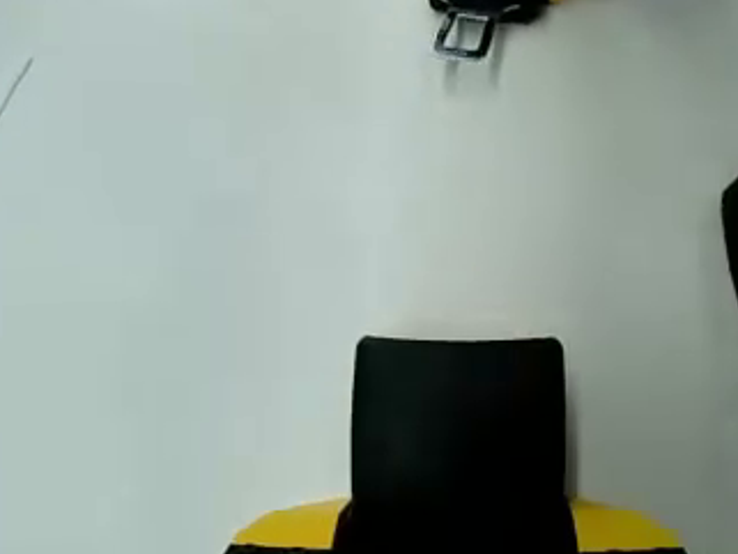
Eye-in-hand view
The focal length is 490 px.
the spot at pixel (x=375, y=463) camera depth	0.105 metres
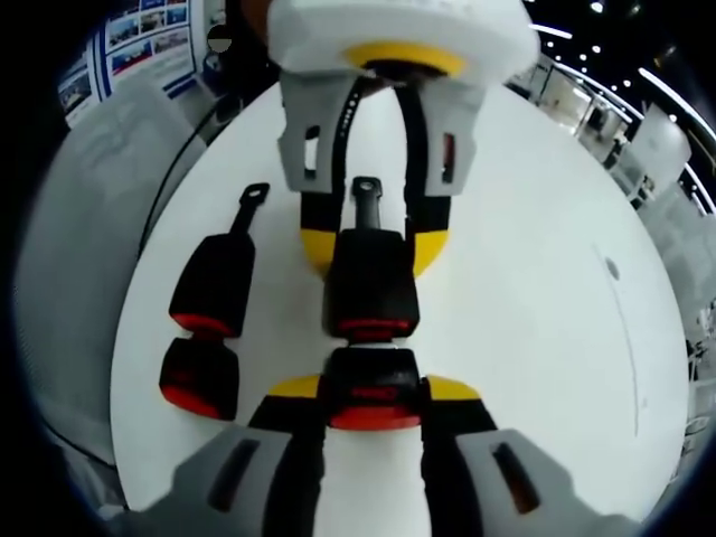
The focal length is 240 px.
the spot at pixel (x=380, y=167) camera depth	0.243 metres
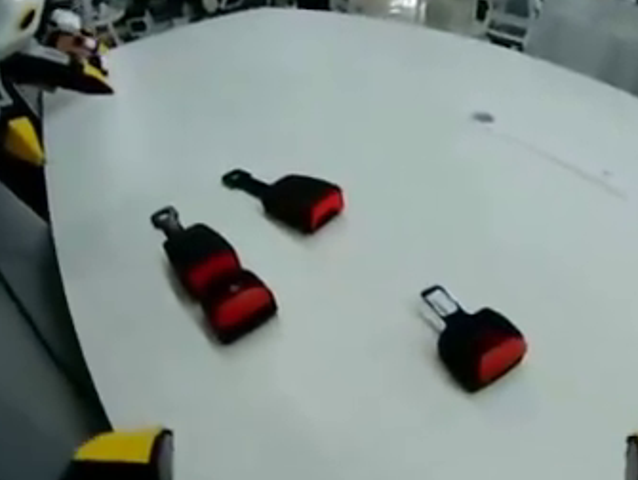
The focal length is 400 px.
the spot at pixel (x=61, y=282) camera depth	0.357 metres
